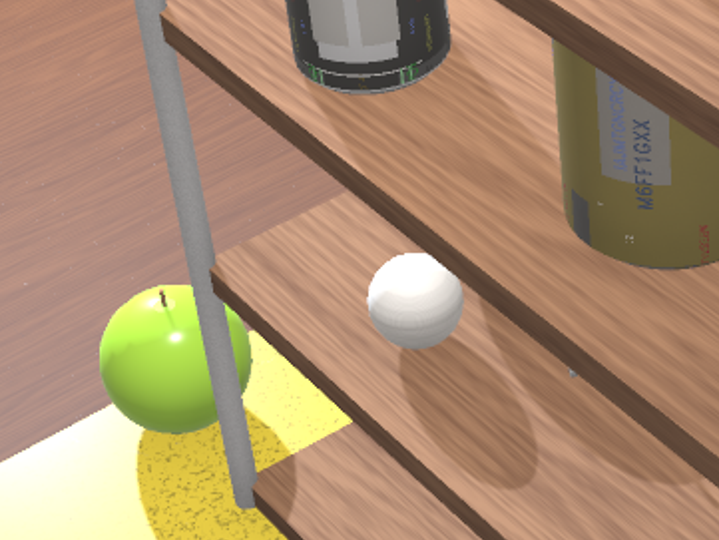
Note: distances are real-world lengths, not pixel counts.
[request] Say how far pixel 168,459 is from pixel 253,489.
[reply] 0.07 metres
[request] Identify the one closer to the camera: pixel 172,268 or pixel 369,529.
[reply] Pixel 369,529
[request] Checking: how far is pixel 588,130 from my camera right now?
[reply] 0.83 metres
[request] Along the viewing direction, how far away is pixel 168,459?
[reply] 1.26 metres
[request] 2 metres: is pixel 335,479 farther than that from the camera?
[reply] No
